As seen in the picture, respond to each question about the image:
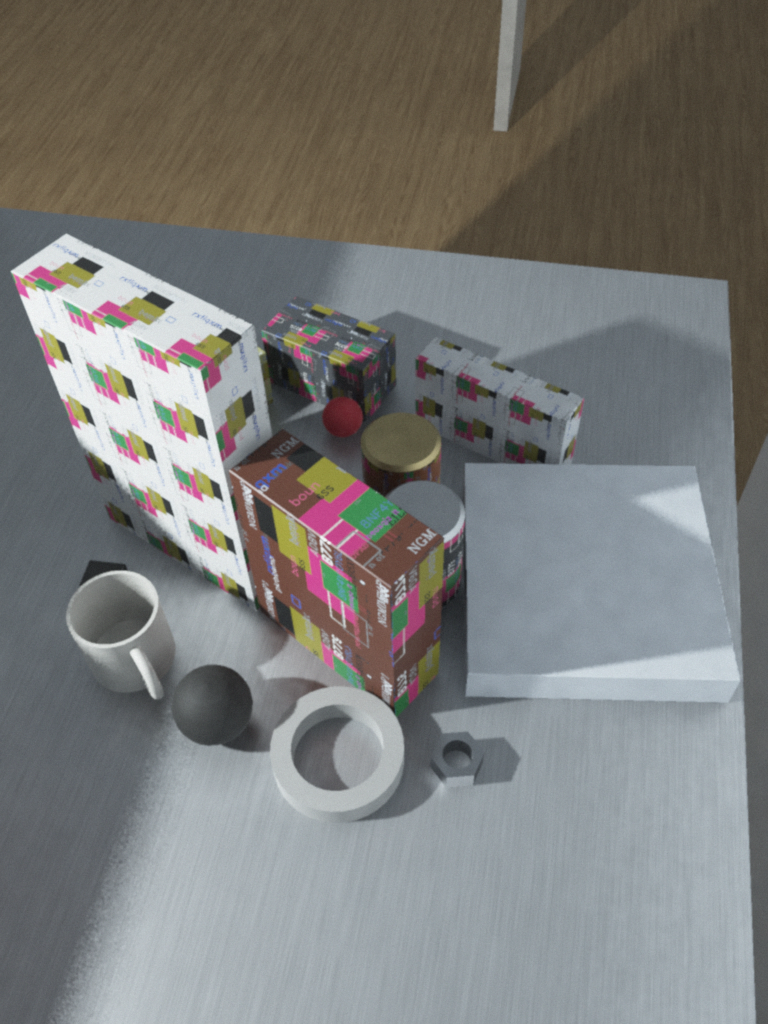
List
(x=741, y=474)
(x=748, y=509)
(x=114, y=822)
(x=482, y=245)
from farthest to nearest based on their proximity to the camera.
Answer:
(x=482, y=245)
(x=741, y=474)
(x=748, y=509)
(x=114, y=822)

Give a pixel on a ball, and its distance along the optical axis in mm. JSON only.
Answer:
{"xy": [342, 417], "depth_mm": 1005}

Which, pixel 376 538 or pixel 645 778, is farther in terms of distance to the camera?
pixel 645 778

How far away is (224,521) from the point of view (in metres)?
0.807

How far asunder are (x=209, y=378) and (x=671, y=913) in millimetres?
523

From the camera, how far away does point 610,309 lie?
115.6cm

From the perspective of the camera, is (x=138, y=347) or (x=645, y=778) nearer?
(x=138, y=347)

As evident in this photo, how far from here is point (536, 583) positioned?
0.866 m

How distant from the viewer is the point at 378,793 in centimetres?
76.6

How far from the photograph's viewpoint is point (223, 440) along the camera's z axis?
2.379 ft

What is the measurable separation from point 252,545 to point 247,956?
1.034 feet

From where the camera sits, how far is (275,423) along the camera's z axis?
1.052 metres

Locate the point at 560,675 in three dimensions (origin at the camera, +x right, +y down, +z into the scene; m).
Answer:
(0.148, 0.137, 0.808)

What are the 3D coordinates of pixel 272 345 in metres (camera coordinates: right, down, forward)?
(-0.120, -0.179, 1.039)

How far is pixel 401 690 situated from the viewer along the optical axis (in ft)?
2.638

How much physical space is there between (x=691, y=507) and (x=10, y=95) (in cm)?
292.6

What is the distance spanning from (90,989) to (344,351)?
0.622m

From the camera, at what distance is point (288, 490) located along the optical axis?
0.729 m
